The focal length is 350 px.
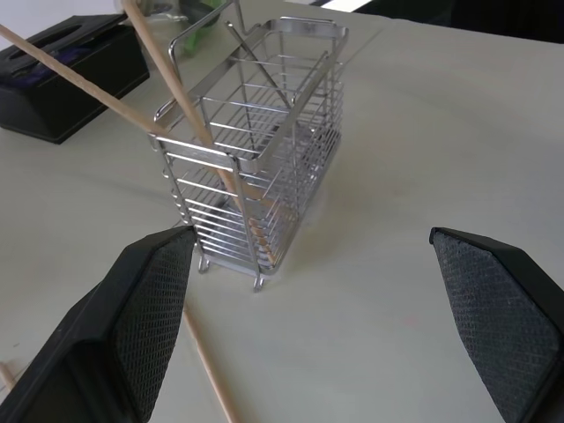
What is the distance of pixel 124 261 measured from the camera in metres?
0.07

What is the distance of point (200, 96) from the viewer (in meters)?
0.24

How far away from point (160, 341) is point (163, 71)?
7.61 inches

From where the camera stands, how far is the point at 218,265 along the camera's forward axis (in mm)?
303

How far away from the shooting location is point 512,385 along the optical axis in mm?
66

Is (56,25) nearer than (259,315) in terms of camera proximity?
No

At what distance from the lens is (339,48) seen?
270 millimetres

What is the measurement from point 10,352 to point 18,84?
31.8cm

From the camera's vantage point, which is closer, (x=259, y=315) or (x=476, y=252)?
(x=476, y=252)

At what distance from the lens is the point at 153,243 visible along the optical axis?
0.258 feet

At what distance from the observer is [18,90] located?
40.8 cm

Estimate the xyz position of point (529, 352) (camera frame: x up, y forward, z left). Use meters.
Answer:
(-0.025, 0.062, -0.045)

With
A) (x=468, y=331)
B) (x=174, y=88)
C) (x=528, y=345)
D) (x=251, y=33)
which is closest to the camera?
(x=528, y=345)

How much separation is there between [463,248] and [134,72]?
576 mm

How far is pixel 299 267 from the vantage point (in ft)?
0.97

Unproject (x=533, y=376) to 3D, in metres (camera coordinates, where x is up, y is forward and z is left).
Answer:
(-0.029, 0.061, -0.044)

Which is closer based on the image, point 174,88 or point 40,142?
point 174,88

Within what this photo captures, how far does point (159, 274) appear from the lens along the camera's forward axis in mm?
75

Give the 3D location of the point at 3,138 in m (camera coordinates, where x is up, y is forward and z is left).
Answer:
(0.103, 0.470, 0.385)

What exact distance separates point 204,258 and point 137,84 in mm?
383

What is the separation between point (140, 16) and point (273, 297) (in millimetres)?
215

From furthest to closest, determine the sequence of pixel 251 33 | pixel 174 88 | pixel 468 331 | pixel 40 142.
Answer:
pixel 40 142 > pixel 251 33 > pixel 174 88 > pixel 468 331

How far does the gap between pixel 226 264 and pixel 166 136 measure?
129mm
